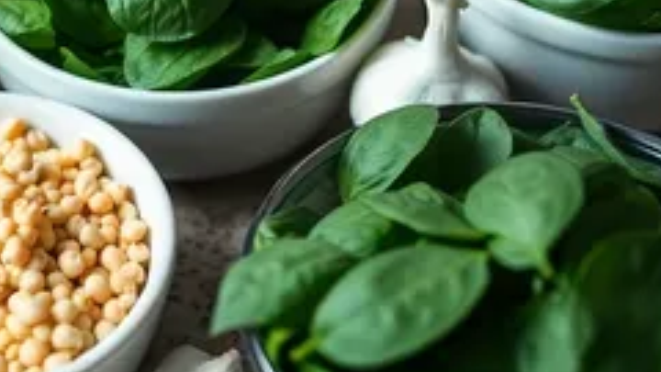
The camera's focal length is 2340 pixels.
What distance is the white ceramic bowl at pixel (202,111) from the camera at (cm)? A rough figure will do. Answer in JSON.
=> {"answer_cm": 74}
